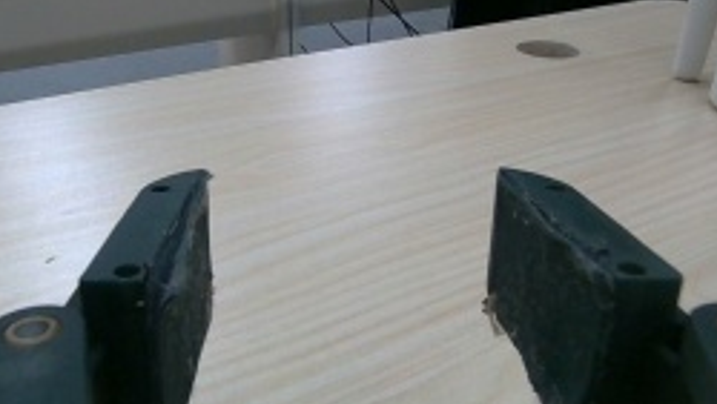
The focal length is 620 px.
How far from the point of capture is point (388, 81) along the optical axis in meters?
0.440

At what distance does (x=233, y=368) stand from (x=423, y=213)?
0.398 feet

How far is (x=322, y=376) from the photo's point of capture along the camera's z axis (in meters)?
0.201

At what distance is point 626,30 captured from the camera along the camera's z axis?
567mm

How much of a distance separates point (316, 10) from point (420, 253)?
1.575 meters

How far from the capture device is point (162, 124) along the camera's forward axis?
0.366 m

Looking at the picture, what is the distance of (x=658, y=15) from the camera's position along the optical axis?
0.617 metres

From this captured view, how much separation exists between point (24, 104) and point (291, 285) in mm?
266

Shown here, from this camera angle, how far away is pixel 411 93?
42.2cm

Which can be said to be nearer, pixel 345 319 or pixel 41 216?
pixel 345 319

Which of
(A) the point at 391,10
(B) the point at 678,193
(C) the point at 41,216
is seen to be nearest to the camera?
(C) the point at 41,216

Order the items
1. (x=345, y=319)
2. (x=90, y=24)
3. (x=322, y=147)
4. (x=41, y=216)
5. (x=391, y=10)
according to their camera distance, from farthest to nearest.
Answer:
(x=391, y=10)
(x=90, y=24)
(x=322, y=147)
(x=41, y=216)
(x=345, y=319)

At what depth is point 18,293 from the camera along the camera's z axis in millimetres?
229

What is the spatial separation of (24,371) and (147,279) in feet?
0.052

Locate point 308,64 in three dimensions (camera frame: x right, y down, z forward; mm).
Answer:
(-39, -105, 470)

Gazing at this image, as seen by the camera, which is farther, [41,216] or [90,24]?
[90,24]

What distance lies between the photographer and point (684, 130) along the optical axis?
376 mm

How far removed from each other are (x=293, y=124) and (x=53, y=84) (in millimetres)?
1638

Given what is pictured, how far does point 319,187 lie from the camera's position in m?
0.305

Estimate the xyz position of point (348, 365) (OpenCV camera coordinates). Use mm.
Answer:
(-4, 53, 206)

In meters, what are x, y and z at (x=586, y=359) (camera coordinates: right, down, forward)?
(0.028, 0.019, 0.079)

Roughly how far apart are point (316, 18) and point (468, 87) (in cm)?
139.3

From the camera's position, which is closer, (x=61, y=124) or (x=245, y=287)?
(x=245, y=287)
